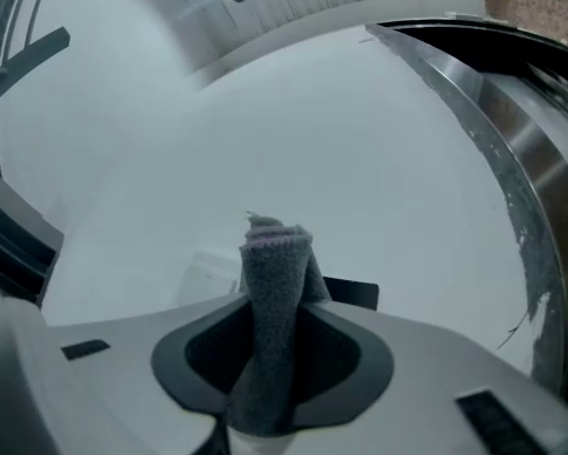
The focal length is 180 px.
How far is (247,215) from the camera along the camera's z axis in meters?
0.194

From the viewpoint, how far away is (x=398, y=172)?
5.74 inches

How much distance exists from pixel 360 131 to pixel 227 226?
0.202 metres

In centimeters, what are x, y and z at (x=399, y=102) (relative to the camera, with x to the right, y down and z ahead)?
(17.6, -17.7, 19.4)

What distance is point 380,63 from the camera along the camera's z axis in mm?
290

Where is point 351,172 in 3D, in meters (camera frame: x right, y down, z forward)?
(0.070, -0.054, 0.167)

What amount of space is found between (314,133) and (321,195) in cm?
11.9

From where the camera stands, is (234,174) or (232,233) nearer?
(232,233)

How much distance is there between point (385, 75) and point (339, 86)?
10.3cm

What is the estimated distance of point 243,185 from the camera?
0.226 metres

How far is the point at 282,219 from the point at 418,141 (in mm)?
172

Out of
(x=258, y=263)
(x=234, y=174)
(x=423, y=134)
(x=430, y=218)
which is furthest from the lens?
(x=234, y=174)

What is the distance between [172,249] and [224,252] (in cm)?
9.8

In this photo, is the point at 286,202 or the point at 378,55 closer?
the point at 286,202

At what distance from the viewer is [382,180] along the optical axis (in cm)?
15.0

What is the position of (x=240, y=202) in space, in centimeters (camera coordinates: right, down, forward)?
(-5.3, -3.0, 21.0)

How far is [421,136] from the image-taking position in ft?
0.502

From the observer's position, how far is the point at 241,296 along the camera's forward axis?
95mm

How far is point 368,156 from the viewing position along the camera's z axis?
170 millimetres

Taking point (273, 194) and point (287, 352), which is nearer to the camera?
point (287, 352)

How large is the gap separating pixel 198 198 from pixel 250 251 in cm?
21.1

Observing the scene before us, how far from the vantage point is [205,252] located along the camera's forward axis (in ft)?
0.593

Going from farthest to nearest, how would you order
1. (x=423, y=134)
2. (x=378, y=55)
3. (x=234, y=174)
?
(x=378, y=55)
(x=234, y=174)
(x=423, y=134)
